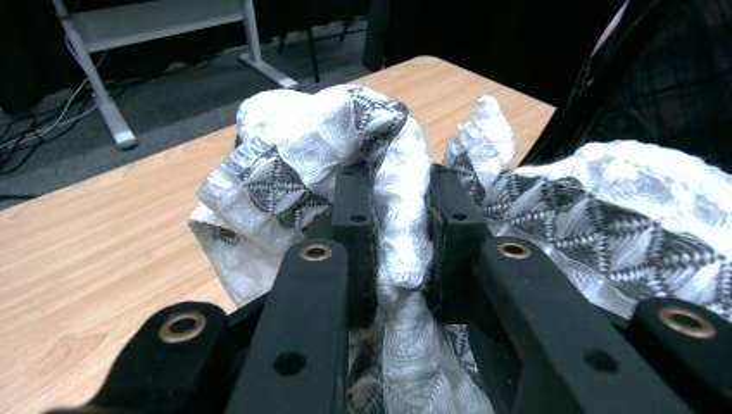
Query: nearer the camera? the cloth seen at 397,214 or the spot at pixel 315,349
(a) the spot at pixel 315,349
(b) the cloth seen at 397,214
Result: a
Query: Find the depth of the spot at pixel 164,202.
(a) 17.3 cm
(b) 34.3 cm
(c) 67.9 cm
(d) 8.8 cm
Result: b
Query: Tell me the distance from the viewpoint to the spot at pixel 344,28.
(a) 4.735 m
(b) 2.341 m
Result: b
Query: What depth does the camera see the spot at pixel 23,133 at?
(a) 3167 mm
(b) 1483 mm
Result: b
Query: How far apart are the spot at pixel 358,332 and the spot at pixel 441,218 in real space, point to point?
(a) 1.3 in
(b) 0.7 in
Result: a
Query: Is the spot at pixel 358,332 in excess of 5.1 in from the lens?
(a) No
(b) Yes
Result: a
